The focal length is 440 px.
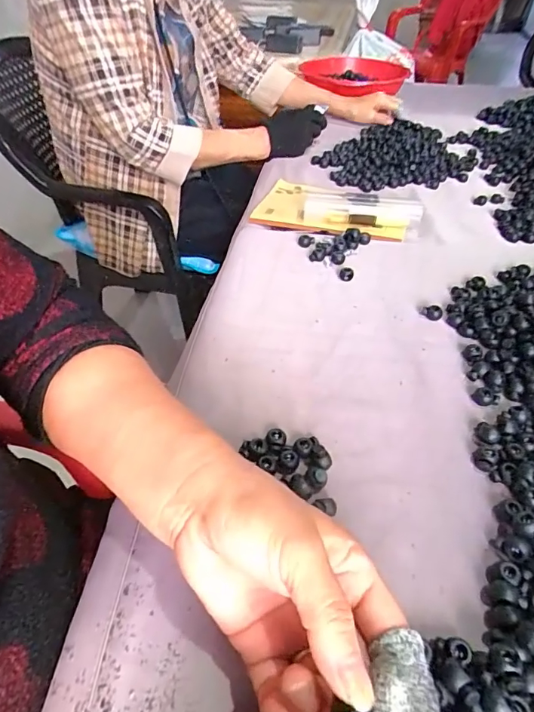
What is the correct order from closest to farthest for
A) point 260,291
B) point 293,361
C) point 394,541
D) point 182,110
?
point 394,541 → point 293,361 → point 260,291 → point 182,110

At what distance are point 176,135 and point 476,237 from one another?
1.651 ft

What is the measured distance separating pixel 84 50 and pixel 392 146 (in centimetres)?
52.4

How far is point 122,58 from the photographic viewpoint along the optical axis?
0.653m

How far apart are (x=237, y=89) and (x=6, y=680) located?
103.6 centimetres

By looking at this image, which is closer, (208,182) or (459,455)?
(459,455)

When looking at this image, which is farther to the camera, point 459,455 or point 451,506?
point 459,455

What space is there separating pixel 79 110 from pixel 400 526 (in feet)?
2.679

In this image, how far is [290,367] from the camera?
39.7 cm

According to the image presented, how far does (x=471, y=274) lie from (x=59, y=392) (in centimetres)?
45.0

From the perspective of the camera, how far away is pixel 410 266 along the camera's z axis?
517 millimetres

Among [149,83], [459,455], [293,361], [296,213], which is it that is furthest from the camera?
[149,83]

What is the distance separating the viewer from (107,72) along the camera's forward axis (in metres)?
0.643

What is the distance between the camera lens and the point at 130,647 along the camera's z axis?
0.776 feet

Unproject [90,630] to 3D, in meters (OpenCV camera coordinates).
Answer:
(-0.099, 0.153, 0.244)

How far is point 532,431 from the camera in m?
0.342

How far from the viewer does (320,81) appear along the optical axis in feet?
3.277

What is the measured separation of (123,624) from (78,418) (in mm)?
119

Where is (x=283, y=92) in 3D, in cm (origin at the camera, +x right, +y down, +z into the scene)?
(3.6, -56.5, 93.8)

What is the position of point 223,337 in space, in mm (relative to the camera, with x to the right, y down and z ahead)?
(-42, -18, 427)

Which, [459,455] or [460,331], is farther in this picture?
[460,331]

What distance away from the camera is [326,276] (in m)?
0.502

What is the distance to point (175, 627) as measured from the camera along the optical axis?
251 mm
